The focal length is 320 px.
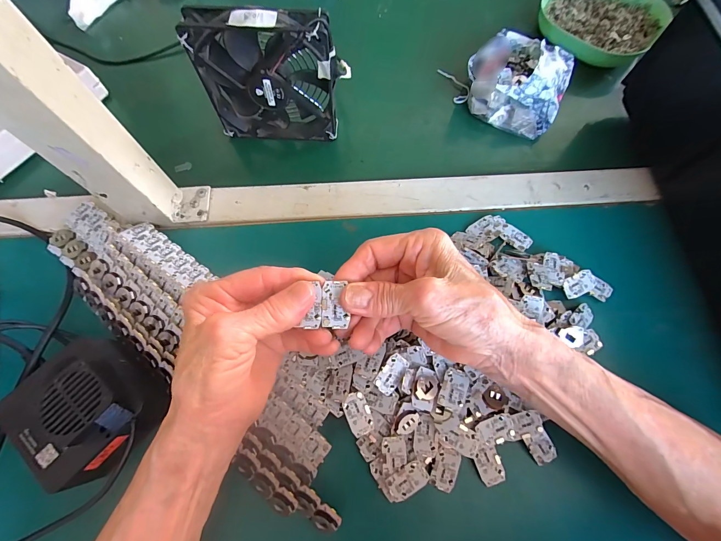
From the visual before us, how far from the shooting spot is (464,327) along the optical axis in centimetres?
17.8

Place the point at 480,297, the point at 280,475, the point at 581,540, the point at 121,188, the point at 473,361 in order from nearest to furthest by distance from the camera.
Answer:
the point at 480,297 < the point at 473,361 < the point at 280,475 < the point at 121,188 < the point at 581,540

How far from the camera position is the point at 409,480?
0.232m

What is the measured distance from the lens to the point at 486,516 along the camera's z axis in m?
0.369

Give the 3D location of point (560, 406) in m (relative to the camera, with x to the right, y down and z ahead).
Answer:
(0.122, 0.083, 0.198)

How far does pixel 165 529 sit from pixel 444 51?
510mm

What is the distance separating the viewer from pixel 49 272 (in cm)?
32.6

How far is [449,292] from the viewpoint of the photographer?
0.586 feet

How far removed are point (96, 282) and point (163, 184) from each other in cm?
10.2

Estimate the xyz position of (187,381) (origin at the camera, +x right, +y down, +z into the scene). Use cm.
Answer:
(-9.2, 5.9, 17.1)

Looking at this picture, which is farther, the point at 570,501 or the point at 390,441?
the point at 570,501

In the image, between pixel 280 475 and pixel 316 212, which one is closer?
pixel 280 475

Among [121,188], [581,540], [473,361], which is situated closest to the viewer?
[473,361]

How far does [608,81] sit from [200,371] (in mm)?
539

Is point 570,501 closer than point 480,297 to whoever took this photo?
No

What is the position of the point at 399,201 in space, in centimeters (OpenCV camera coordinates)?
(3.9, -7.0, 32.6)

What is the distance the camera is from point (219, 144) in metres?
0.450

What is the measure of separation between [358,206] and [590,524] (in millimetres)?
361

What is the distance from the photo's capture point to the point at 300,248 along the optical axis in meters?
0.330

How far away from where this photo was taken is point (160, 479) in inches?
6.97

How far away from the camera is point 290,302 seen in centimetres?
19.4

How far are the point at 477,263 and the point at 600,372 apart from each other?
119mm

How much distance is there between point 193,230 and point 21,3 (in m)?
0.546
